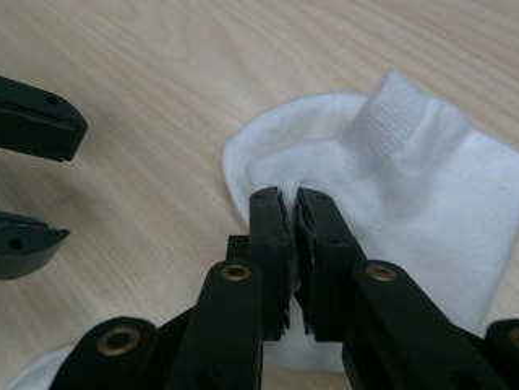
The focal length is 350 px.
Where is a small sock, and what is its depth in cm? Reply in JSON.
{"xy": [417, 187], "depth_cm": 10.7}
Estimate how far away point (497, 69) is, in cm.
14.5
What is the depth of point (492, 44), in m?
0.149
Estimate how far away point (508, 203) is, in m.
0.113
